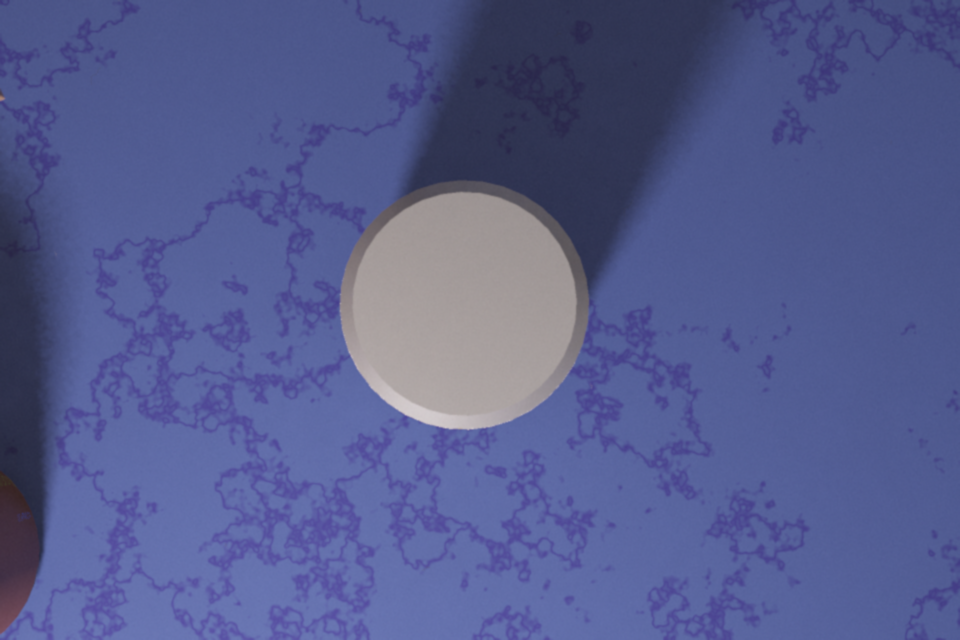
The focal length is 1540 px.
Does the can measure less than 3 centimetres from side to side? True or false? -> False
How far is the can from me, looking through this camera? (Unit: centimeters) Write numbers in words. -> Forty-five centimetres
